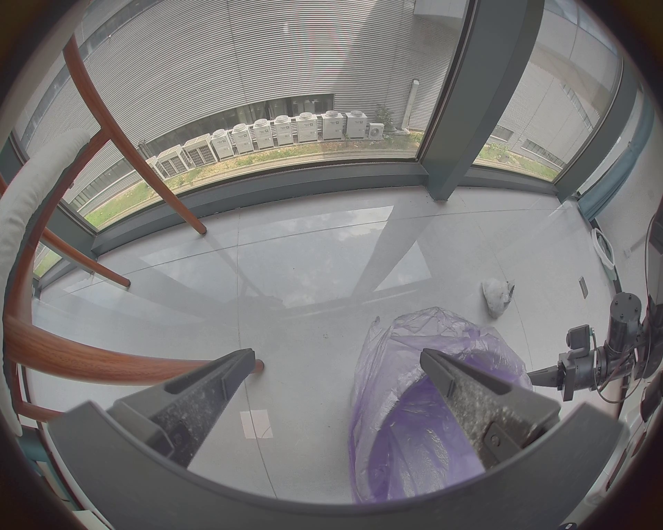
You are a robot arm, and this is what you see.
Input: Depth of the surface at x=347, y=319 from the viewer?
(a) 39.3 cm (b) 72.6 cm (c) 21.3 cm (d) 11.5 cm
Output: a
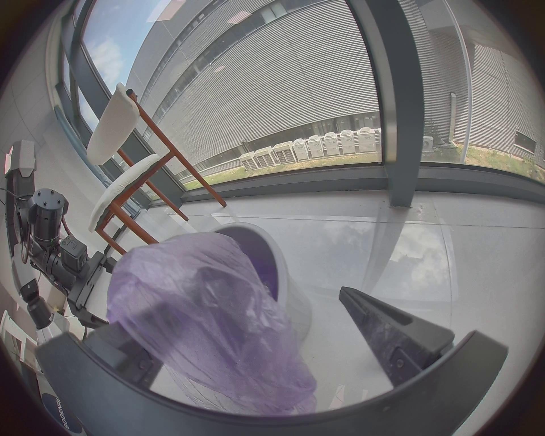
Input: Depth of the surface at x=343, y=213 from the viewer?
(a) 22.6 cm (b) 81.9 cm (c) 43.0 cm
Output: c
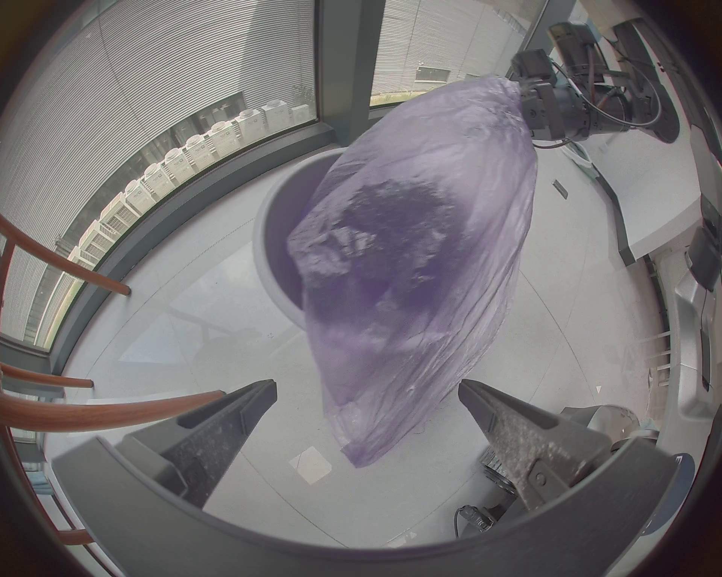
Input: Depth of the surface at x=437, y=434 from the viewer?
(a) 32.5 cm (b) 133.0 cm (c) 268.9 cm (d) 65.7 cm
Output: a
